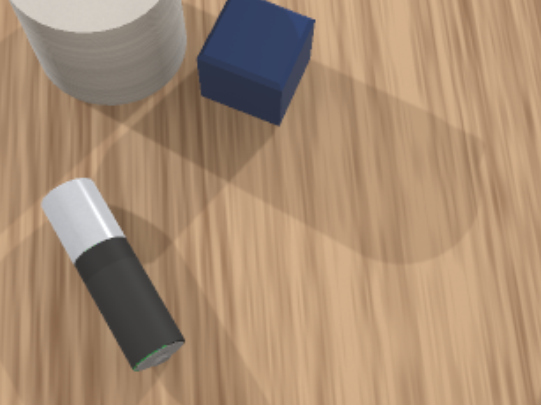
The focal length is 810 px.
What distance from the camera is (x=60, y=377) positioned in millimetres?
210

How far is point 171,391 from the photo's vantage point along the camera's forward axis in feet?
0.685

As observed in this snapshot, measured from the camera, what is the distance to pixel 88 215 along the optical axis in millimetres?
209

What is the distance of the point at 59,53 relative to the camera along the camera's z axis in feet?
0.694

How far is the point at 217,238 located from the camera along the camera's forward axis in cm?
22.3

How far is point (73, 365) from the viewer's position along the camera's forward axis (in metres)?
0.211

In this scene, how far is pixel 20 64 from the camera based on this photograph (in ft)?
0.784
